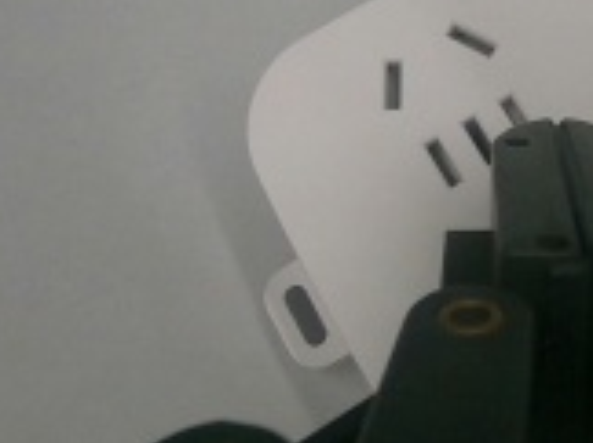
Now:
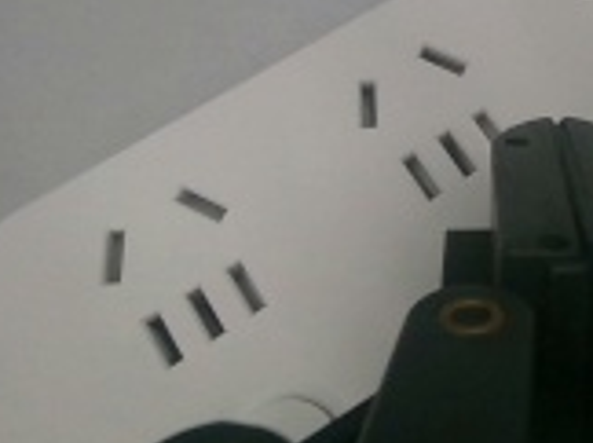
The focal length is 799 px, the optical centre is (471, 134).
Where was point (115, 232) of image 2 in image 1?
[392, 63]
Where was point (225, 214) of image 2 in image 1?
[494, 50]
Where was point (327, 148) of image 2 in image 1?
out of view
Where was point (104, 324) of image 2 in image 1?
[388, 145]
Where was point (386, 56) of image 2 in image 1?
out of view
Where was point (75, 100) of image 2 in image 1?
out of view
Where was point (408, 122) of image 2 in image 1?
out of view
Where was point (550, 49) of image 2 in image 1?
out of view
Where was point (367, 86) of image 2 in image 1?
out of view
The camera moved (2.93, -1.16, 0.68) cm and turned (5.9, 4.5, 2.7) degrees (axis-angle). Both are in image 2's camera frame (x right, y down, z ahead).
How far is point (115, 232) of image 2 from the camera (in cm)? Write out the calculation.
In image 1: (392, 63)
Lens distortion: small
Corrected for the turn = (392, 63) rotated by (-5.9, -4.5, -2.7) degrees = (327, 150)
Disparity in x = 327 - 115 = 212 px
Pixels from centre = 327 - 471 = -144 px
Depth = (focal length · move right - pixels from centre · move ahead) / disparity = (799 · 2.93 - (-144) · 0.68) / 212 = (2341.07 - (-97.92)) / 212 = 2438.99 / 212 = 11.5 cm
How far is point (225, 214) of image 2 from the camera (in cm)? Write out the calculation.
In image 1: (494, 50)
Lens distortion: small
Corrected for the turn = (494, 50) rotated by (-5.9, -4.5, -2.7) degrees = (429, 133)
Disparity in x = 429 - 225 = 204 px
Pixels from centre = 429 - 471 = -42 px
Depth = (focal length · move right - pixels from centre · move ahead) / disparity = (799 · 2.93 - (-42) · 0.68) / 204 = (2341.07 - (-28.56)) / 204 = 2369.63 / 204 = 11.6 cm
